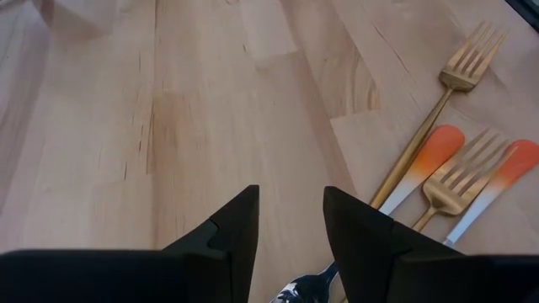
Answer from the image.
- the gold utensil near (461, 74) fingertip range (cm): 19.2
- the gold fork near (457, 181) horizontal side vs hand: right
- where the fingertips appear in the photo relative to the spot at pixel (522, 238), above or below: above
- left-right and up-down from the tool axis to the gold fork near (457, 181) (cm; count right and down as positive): 11.2, 2.2
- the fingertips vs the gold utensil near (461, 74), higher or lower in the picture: lower
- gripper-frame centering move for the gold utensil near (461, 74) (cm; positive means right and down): 13.9, -4.2
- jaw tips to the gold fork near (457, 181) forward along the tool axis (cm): 6.4
